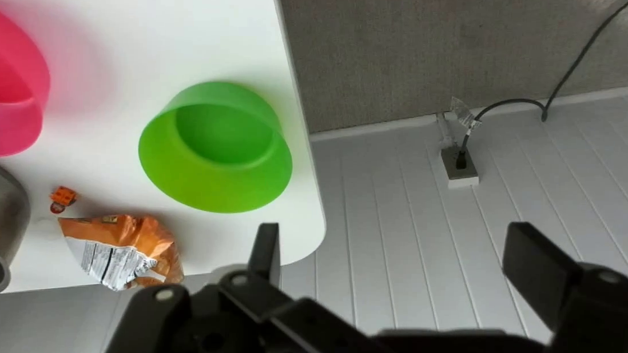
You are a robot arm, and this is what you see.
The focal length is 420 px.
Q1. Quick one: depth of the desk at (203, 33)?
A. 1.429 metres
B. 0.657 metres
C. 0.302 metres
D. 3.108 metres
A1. C. 0.302 metres

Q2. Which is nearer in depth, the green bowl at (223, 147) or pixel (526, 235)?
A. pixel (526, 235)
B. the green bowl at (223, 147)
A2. A. pixel (526, 235)

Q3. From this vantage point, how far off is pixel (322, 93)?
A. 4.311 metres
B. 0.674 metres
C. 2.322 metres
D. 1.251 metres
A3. D. 1.251 metres

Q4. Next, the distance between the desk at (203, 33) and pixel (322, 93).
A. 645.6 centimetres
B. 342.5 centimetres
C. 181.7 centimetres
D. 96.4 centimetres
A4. D. 96.4 centimetres

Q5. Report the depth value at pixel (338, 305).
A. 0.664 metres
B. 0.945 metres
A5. B. 0.945 metres

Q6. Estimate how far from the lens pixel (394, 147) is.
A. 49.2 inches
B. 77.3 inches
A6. A. 49.2 inches

